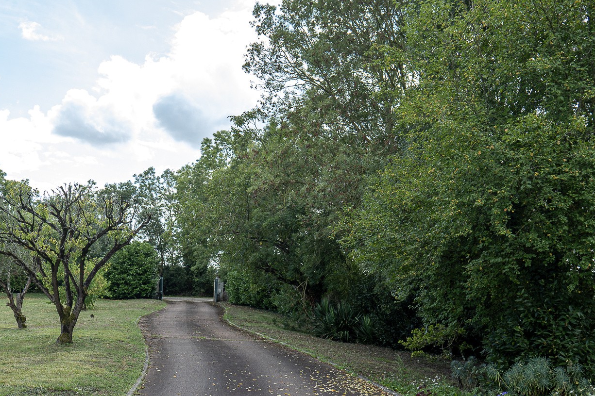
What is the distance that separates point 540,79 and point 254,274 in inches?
679

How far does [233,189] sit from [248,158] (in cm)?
157

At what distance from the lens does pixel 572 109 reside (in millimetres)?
9643

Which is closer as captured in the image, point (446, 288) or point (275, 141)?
point (446, 288)

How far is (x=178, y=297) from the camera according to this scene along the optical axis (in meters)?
50.6

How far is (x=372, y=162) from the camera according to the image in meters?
14.5

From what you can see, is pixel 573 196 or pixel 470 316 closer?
pixel 573 196

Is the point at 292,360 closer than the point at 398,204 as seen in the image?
No

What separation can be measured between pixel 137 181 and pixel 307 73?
167 ft

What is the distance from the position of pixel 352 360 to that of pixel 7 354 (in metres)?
9.21

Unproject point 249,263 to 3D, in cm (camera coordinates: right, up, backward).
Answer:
(-225, -306, -2266)

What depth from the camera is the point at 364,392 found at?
1006cm

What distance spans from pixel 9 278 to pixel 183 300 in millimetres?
25924

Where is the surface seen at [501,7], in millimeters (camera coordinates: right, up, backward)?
(3680, 3506, -10116)

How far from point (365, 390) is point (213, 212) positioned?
1303 cm

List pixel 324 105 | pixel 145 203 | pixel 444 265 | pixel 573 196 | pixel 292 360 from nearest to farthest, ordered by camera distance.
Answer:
pixel 573 196 < pixel 444 265 < pixel 292 360 < pixel 324 105 < pixel 145 203

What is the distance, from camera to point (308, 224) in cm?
1844

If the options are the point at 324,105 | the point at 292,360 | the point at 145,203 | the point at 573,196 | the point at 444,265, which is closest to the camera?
the point at 573,196

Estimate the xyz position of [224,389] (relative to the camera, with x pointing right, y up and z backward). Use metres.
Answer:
(-1.46, -3.80, -9.49)

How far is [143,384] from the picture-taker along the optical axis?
31.6 ft

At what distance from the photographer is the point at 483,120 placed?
31.9ft

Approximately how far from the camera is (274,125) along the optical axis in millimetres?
19683

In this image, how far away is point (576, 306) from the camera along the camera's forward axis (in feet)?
32.6
